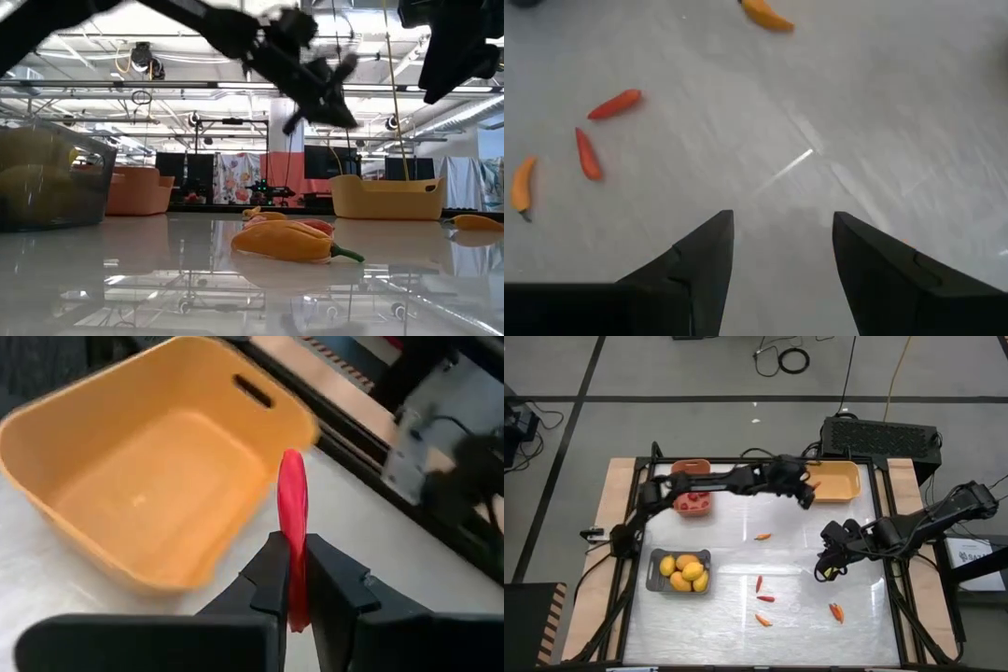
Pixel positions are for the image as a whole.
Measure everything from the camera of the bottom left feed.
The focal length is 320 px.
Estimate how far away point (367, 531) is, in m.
0.332
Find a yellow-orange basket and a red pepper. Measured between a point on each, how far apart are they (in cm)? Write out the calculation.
Yellow-orange basket: at (95, 434), depth ≈ 23.3 cm
Red pepper: at (292, 518), depth ≈ 9.7 cm
Difference across the image ≈ 14.3 cm
Depth difference = 23.3 − 9.7 = 13.6 cm
Total distance = √(difference across the image² + depth difference²) = √(14.3² + 13.6²) = 19.7 cm
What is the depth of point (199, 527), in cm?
26.0
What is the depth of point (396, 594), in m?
0.065
